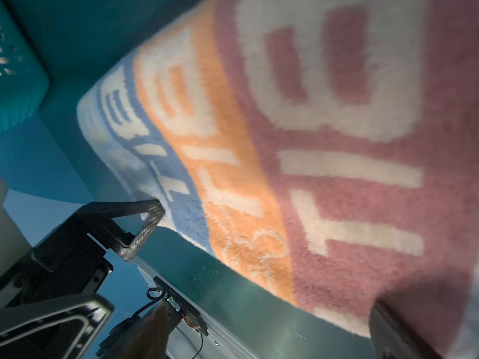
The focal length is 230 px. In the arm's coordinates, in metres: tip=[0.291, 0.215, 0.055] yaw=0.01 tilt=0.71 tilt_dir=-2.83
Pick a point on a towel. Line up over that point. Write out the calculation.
Towel: pixel (341, 157)
Where the gripper would land: (298, 268)
Error right in the picture ≈ 0.009 m
Error up in the picture ≈ 0.062 m
Picture right, in the arm's axes = (cos(yaw), sin(yaw)) = (cos(0.01), sin(0.01)) = (1.000, 0.010)
Picture up, in the arm's axes = (-sin(yaw), cos(yaw)) = (-0.010, 1.000)
Move = error right × picture right + error up × picture up = 0.009 × (1.000, 0.010) + 0.062 × (-0.010, 1.000) = (0.008, 0.062) m
Goal = tip + move = (0.291, 0.215) + (0.008, 0.062) = (0.299, 0.277) m
Length of the move = √(0.008² + 0.062²) = 0.063 m
Lined up before the move (within 0.02 m)? 0.063 ≥ 0.02, so no
